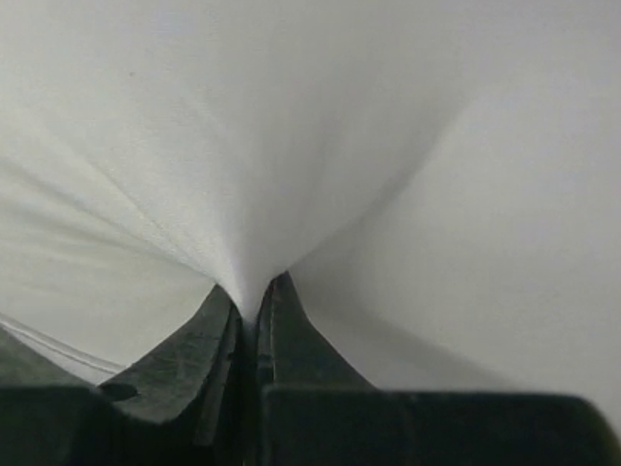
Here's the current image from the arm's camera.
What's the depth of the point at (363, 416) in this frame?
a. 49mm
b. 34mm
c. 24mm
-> b
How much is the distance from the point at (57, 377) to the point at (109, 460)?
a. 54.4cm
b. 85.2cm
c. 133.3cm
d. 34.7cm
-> a
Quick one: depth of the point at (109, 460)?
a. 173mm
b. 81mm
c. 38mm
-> c
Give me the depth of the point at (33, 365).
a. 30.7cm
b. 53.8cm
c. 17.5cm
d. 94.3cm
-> b
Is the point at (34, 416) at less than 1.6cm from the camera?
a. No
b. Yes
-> a
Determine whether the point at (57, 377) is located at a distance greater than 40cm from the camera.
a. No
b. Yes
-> b
